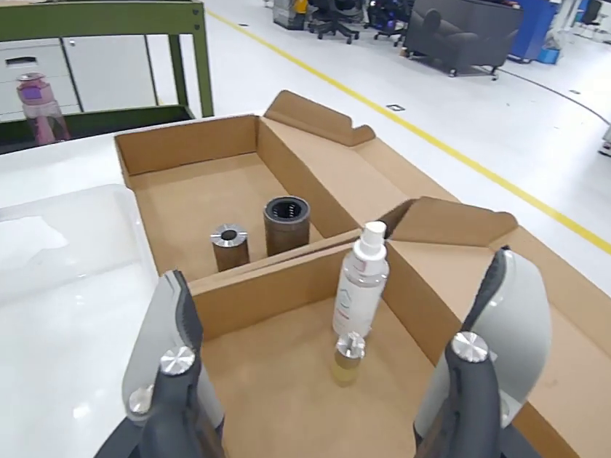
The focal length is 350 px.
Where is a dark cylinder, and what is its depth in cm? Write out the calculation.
Position in the image: (286, 214)
Opposite edges: (264, 227), (309, 223)
Apparent size = √((309 - 264)² + (227 - 223)²) = 45 px
True size ≈ 4.8 cm
Distance from the camera = focal length × true size / apparent size = 350 × 4.8 / 45 = 37.3 cm
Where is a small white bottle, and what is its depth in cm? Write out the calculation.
Position in the image: (364, 275)
Opposite edges: (340, 274), (385, 283)
Apparent size = √((385 - 340)² + (283 - 274)²) = 46 px
True size ≈ 3.9 cm
Distance from the camera = focal length × true size / apparent size = 350 × 3.9 / 46 = 29.7 cm
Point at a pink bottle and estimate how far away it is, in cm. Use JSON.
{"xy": [40, 107], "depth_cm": 73.6}
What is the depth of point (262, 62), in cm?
299.6
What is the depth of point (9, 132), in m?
0.890
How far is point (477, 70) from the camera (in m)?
3.820
